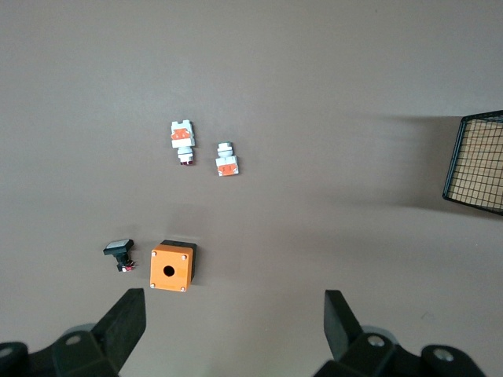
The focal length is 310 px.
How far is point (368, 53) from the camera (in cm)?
55.7
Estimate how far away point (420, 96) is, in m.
0.56
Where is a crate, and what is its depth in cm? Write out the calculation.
Pixel: (474, 184)
Edge pixels: (472, 115), (472, 206)
Size in the image = 206 − 115 = 91 px
Actual size ≈ 16.5 cm
Depth = focal length × actual size / size in the image = 310 × 16.5 / 91 = 56.2 cm
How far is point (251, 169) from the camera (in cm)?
60.0
